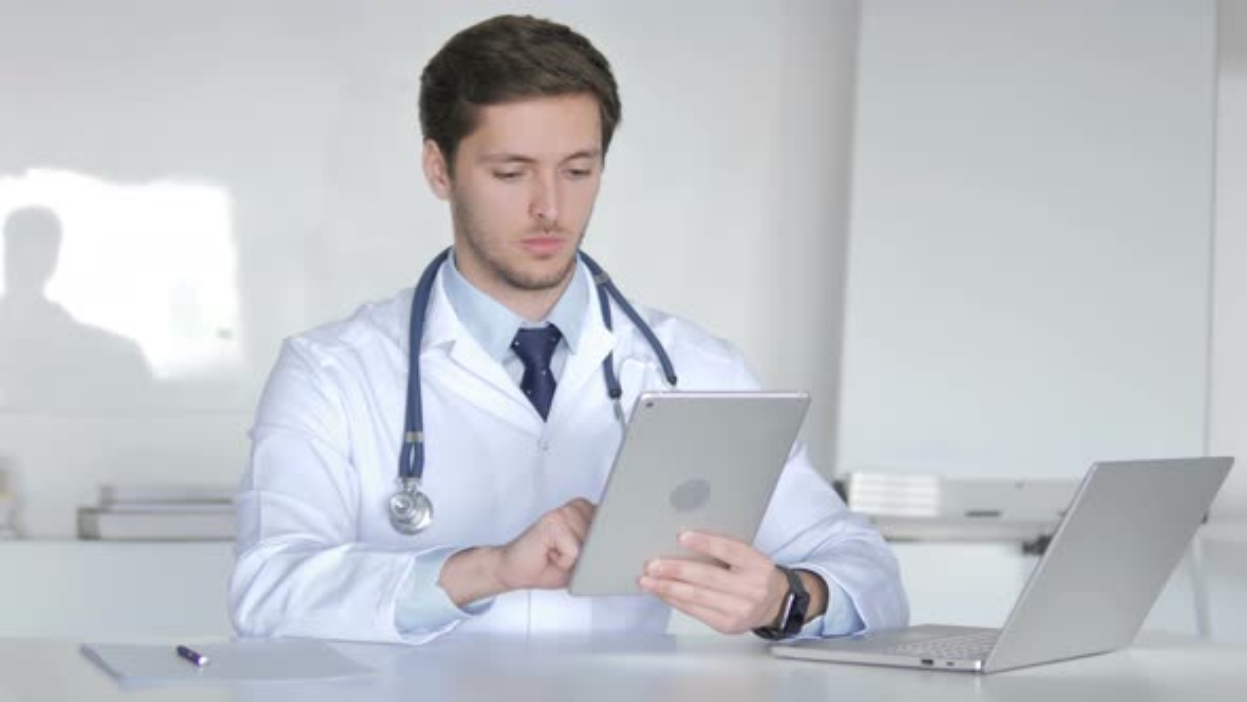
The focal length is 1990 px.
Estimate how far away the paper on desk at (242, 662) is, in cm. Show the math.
Opposite edges: (92, 664), (353, 659)
True size ≈ 26.3 cm
Apparent size = √((353 − 92)² + (664 − 659)²) = 261 px
Distance from the camera = focal length × true size / apparent size = 1990 × 26.3 / 261 = 200.5 cm
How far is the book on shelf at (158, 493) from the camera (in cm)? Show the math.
Opposite edges: (98, 494), (235, 494)
True size ≈ 30.8 cm
Apparent size = 235 − 98 = 137 px
Distance from the camera = focal length × true size / apparent size = 1990 × 30.8 / 137 = 447.4 cm
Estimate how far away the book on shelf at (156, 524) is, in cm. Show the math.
Opposite edges: (76, 524), (235, 526)
True size ≈ 35.1 cm
Apparent size = √((235 − 76)² + (526 − 524)²) = 159 px
Distance from the camera = focal length × true size / apparent size = 1990 × 35.1 / 159 = 439.3 cm
